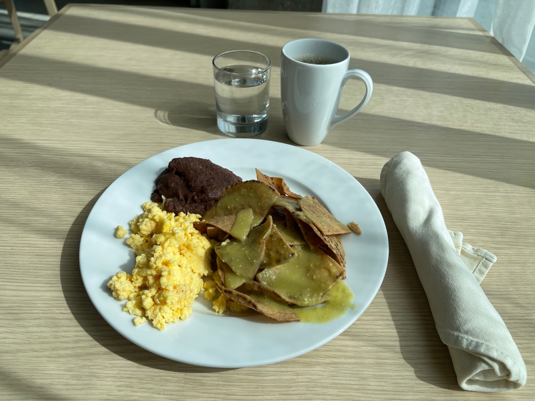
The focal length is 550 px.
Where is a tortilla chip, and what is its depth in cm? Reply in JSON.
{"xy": [260, 304], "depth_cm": 43.9}
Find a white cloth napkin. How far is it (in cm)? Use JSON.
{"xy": [451, 282], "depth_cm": 45.1}
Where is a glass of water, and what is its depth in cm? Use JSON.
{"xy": [241, 92], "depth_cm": 61.5}
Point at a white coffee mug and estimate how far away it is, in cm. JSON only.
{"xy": [315, 88], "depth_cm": 58.5}
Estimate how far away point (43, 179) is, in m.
0.58
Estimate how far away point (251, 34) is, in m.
0.87
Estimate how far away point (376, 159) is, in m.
0.63
